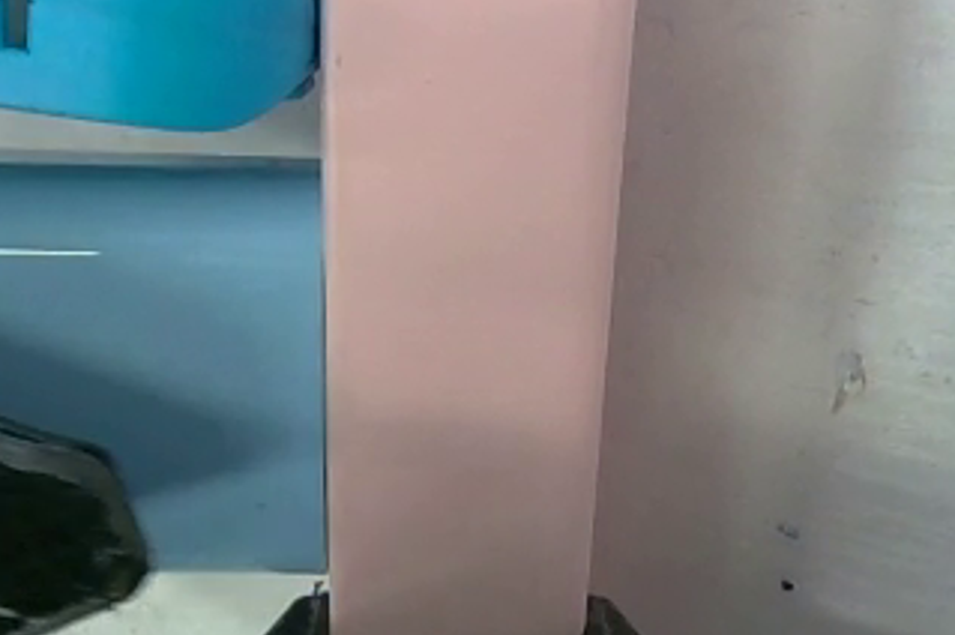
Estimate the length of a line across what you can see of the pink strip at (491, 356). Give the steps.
Real span ≈ 2.6 cm
Edge pixels: (330, 356), (603, 356)
Apparent span = 603 − 330 = 273 px
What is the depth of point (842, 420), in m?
0.135
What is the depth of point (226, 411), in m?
0.115
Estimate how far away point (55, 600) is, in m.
0.096
